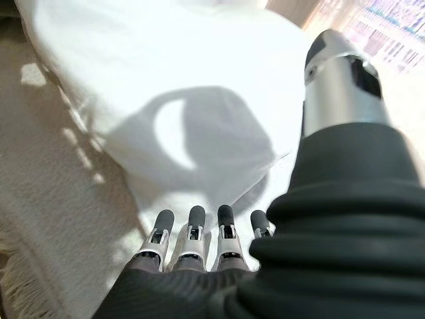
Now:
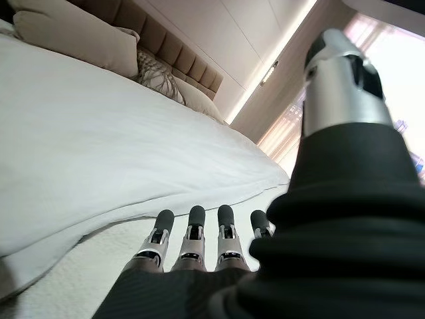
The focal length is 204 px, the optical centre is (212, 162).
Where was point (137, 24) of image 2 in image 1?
out of view
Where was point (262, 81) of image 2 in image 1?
out of view
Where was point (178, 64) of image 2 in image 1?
out of view
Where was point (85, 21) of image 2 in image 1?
out of view
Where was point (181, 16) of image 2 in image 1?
out of view
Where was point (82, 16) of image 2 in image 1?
out of view
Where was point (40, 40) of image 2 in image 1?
out of view
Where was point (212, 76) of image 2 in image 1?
out of view
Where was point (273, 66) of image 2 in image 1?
out of view
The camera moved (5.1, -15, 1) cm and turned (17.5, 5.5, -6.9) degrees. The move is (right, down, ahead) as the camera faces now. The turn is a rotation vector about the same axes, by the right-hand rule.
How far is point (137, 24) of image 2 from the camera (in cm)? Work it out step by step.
In image 1: out of view, so can't triangulate
Depth ~ 145.8 cm
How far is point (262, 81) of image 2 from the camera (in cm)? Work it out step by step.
In image 1: out of view, so can't triangulate
Depth ~ 296.1 cm
